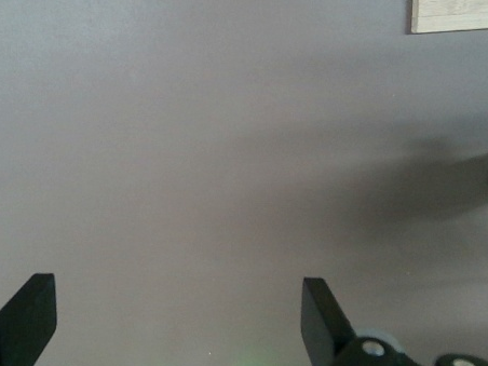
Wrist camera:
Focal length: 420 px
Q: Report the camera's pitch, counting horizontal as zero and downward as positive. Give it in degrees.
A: 69
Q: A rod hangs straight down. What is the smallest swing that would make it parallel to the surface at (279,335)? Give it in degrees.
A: 90
